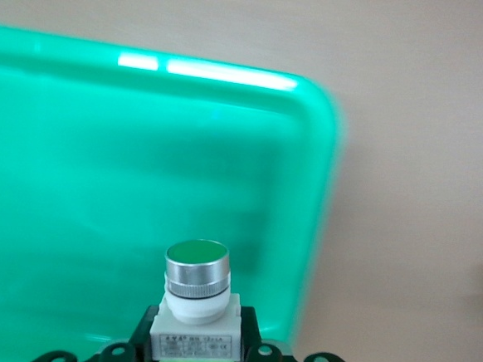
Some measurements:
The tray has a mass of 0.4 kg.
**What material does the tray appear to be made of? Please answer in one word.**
Plastic

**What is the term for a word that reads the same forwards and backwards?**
A palindrome

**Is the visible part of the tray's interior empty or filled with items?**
It appears empty.

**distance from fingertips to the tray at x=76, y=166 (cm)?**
About 15.5 centimeters

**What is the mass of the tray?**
The mass of the tray is 0.4 kg.

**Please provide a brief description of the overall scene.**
A glossy green tray with a rounded corner rests on a plain, light beige surface. At the bottom of the view is a white device with a ribbed silver ring and a round green top, flanked by black parts with round holes.

